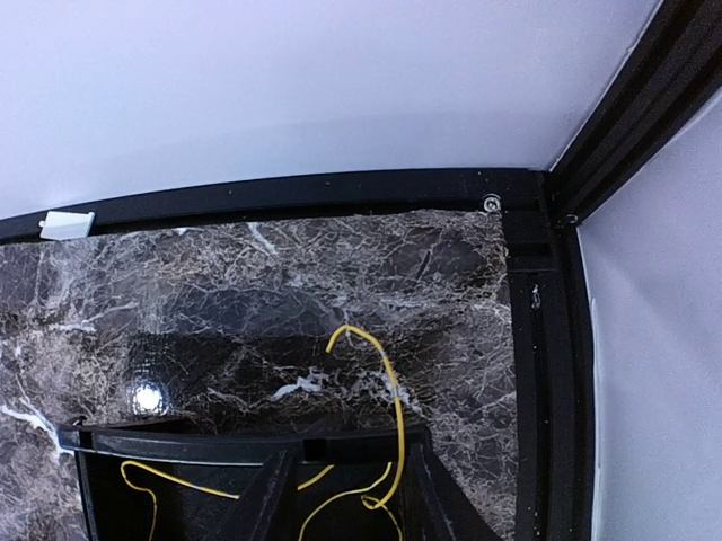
pixel [595, 154] observed depth (mm):
172
Euclidean pixel [217, 250]–pixel [284, 262] (mm):
42
lens-to-pixel [52, 53] distance (mm):
119
depth of pixel [636, 423] (mm):
171
